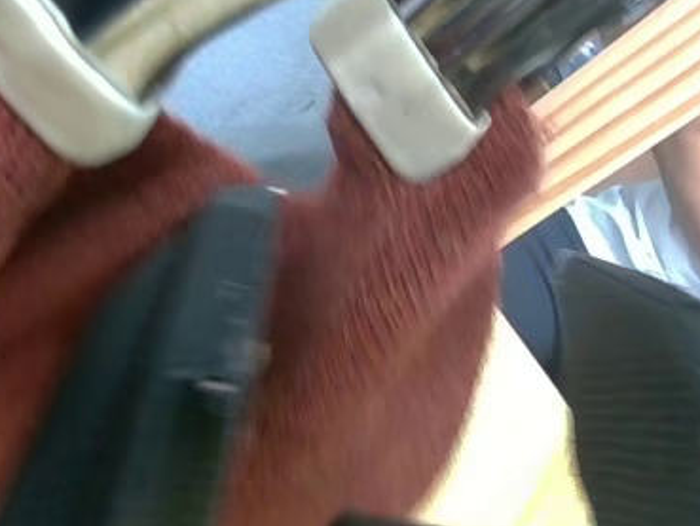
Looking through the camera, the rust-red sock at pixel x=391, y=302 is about 0.084 m away.
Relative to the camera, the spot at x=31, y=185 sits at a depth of 0.068 m.
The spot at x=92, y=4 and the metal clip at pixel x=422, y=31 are 0.034 m apart.
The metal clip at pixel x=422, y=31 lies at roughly 0.078 m from the camera.
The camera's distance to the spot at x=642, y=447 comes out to 0.078 m.
